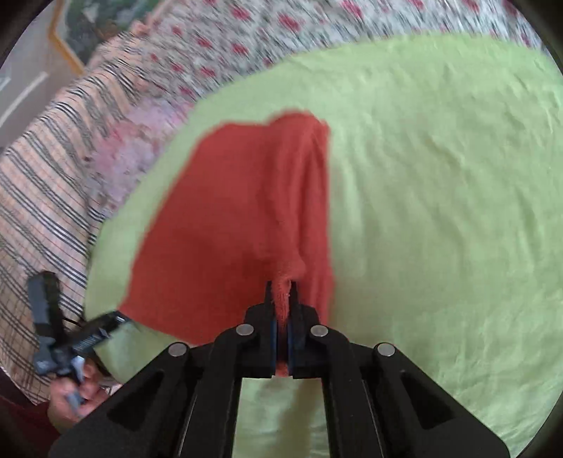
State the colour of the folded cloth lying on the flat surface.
Reddish-orange

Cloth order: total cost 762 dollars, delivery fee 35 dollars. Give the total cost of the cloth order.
762 dollars

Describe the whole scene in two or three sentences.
A folded reddish cloth lies on a pale green surface, with black gripper fingers reaching in from the bottom edge. Patterned fabric with pink and red floral designs is visible behind it, and another black device, partly in view, is at the lower left.

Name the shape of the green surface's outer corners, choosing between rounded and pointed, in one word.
Rounded

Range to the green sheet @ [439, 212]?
~0.12 m

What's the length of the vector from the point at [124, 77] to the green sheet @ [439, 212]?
~0.88 m

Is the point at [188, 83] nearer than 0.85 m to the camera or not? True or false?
True

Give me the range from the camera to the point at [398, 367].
~0.06 m

